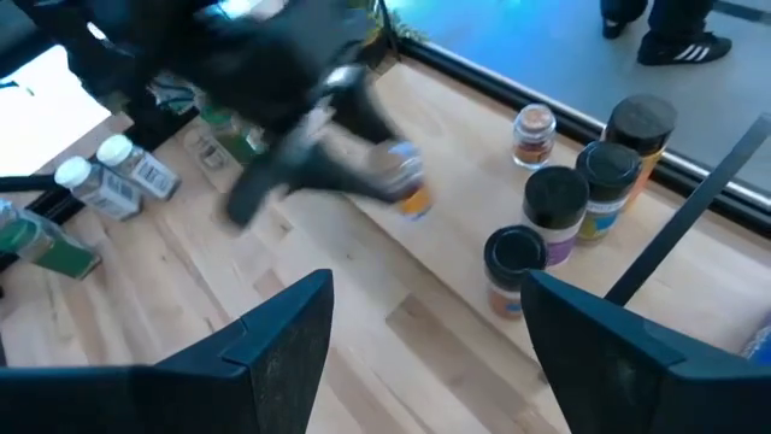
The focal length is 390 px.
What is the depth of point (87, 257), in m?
0.56
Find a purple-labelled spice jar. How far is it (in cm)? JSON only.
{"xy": [555, 203], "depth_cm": 28.2}
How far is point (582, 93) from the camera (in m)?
1.48
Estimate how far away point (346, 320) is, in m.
0.44
